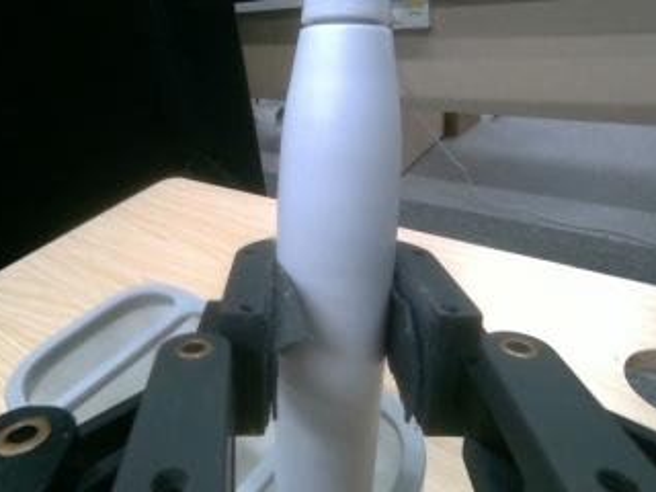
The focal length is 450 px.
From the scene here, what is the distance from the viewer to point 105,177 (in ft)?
3.321

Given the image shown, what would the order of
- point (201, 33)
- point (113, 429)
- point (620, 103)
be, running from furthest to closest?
point (620, 103)
point (201, 33)
point (113, 429)

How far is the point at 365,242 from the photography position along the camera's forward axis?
0.086 meters

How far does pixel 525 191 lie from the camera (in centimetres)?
185.3

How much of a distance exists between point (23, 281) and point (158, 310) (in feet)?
1.008

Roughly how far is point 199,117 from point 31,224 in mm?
515

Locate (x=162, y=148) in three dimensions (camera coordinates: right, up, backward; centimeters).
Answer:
(-43.3, 25.6, -113.4)

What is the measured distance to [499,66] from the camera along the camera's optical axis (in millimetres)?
1469

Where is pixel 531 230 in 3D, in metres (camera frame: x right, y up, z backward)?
(0.716, 0.055, -1.641)

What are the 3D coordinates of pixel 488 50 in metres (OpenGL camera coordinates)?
(0.505, 0.620, -1.453)

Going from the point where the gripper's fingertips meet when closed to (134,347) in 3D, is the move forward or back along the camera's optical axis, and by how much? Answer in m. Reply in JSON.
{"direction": "forward", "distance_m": 0.060}

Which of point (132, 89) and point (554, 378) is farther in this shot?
point (132, 89)

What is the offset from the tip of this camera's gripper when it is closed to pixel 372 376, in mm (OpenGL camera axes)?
(10, -21, 19)

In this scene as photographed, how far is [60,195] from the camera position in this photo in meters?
0.924

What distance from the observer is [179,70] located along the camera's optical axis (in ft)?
3.657

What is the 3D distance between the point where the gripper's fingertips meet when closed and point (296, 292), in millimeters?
25

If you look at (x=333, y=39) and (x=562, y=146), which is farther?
(x=562, y=146)

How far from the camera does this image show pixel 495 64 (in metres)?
1.472

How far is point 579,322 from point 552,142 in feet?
7.027

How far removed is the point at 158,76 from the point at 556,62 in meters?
1.157

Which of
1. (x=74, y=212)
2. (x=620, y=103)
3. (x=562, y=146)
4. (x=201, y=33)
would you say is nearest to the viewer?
(x=74, y=212)

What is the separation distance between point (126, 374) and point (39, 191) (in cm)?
90.4

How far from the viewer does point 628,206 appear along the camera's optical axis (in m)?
1.708

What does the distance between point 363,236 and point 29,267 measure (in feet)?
1.523

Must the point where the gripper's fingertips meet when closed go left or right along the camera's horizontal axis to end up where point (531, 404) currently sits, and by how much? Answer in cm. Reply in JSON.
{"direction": "right", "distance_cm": 2.8}

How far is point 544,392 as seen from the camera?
6.3cm
